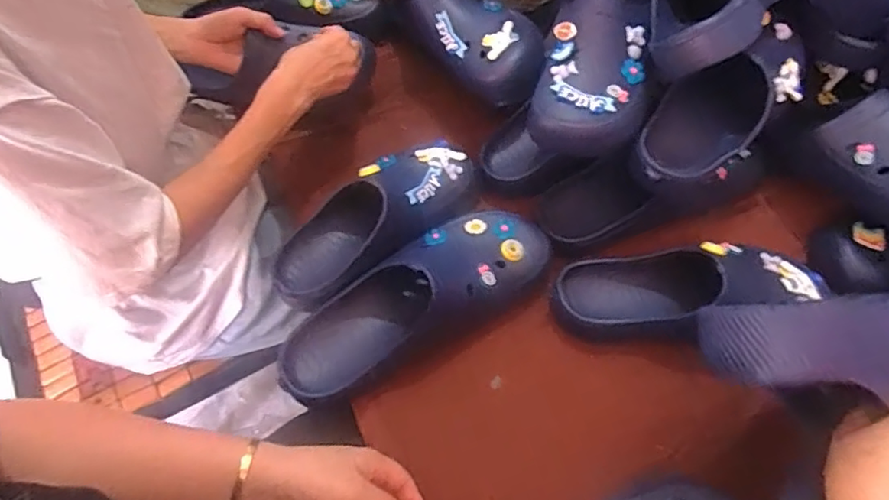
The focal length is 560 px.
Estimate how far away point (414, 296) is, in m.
0.544
